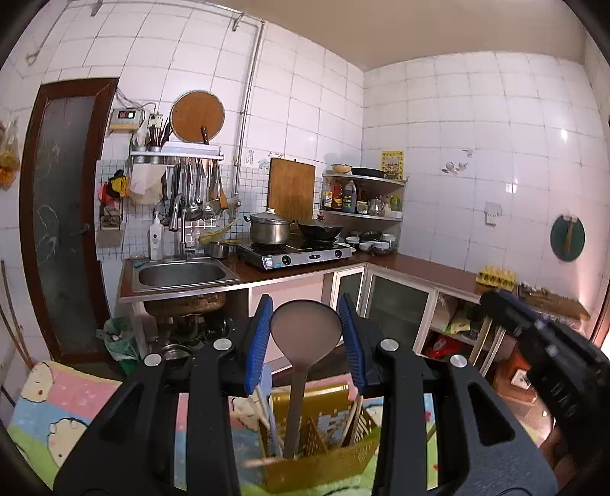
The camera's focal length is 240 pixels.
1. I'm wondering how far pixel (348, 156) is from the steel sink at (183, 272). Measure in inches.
72.0 inches
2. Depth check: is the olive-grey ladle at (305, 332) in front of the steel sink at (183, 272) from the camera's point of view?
yes
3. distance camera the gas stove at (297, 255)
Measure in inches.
53.1 inches
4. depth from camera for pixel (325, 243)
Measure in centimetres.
159.6 centimetres
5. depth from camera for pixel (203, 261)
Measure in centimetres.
130.5 centimetres
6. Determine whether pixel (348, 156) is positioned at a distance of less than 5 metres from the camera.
yes
